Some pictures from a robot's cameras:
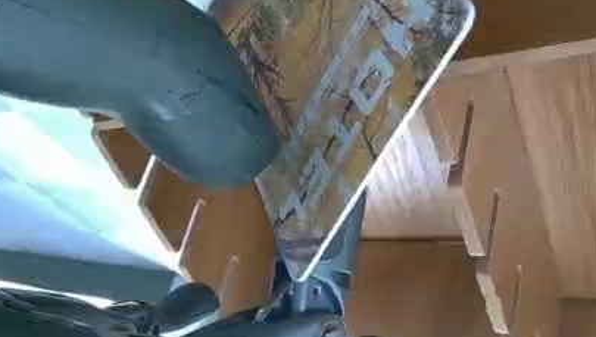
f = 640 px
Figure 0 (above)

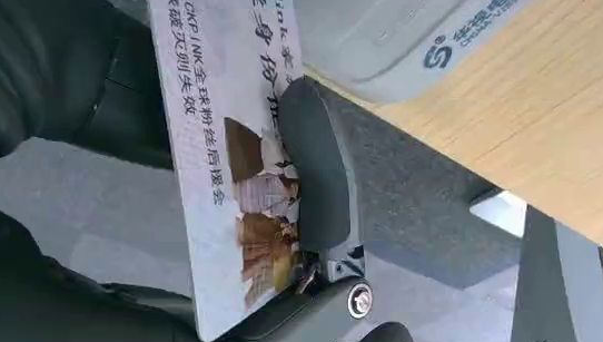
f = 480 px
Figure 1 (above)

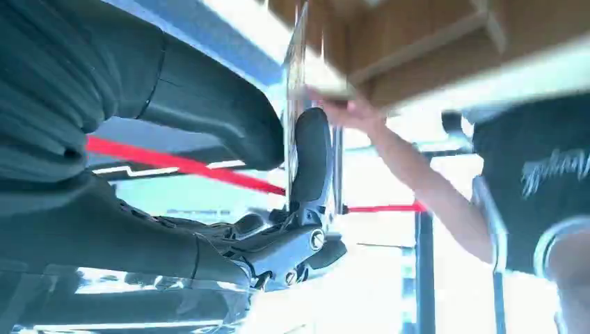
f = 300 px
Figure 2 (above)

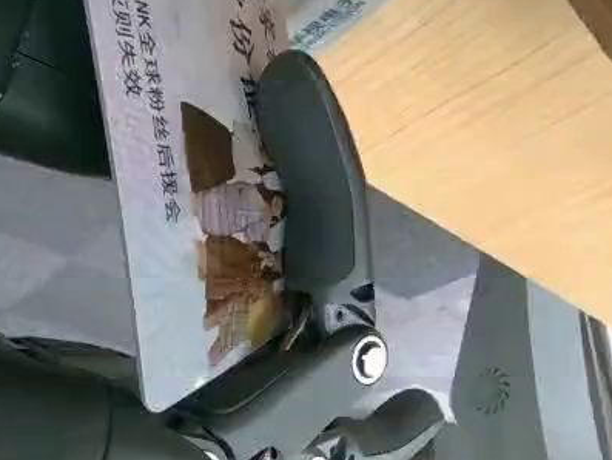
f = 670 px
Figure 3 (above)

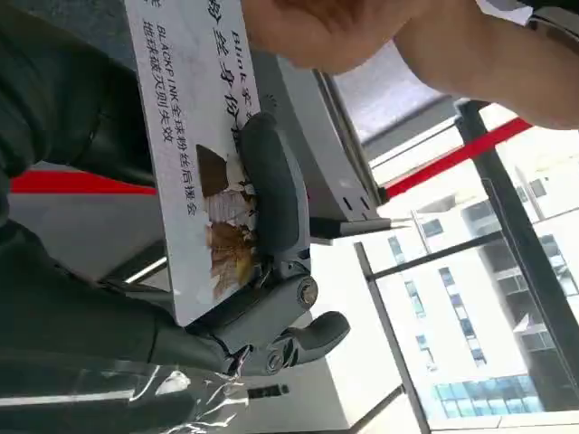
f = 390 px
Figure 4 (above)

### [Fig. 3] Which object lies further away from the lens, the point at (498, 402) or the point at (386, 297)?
The point at (386, 297)

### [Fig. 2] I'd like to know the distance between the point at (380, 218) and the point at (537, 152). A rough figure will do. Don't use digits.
Three hundred nineteen centimetres

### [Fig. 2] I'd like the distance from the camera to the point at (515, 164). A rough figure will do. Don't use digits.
Seventy-two centimetres

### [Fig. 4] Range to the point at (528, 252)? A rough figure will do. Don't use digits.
Two hundred ninety-four centimetres

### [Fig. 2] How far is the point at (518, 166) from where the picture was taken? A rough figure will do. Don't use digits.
Seventy-one centimetres

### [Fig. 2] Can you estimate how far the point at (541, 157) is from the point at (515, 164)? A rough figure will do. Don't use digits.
Five centimetres

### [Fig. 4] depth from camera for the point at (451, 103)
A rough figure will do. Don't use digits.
Three hundred sixty-six centimetres

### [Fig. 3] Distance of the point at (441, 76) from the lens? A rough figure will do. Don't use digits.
Twenty-three centimetres

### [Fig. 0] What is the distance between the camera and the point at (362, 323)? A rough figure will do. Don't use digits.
Twenty-three centimetres

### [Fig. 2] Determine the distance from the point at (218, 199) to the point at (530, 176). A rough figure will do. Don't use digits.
Three hundred fifty-three centimetres

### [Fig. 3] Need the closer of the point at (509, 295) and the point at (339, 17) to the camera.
The point at (339, 17)

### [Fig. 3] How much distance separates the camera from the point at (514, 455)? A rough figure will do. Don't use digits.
One hundred twenty-one centimetres

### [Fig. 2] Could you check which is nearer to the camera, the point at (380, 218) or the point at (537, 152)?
The point at (537, 152)

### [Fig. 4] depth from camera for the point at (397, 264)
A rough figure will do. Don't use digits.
Three hundred eighty-seven centimetres

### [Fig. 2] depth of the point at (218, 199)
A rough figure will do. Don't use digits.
Three hundred eighty-six centimetres

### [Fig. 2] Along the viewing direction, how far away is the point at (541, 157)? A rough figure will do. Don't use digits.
Sixty-eight centimetres

